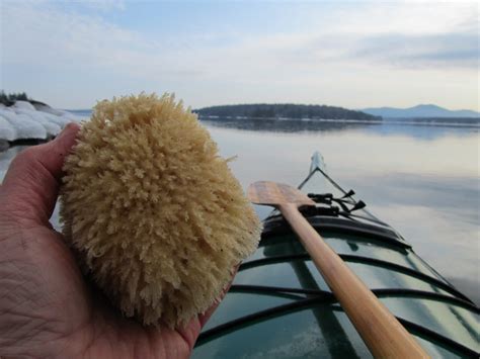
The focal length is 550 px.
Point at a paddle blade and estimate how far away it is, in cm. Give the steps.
Pixel: (276, 194)
Edge pixels: (248, 190), (314, 202)
Span in the image = √((314 − 248)² + (202 − 190)²) = 67 px
Physical span ≈ 17.0 cm
Distance from the camera = focal length × physical span / span in the image = 550 × 17.0 / 67 = 139.6 cm
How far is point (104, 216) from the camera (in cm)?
62.1
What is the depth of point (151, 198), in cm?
62.6
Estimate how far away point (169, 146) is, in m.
0.636
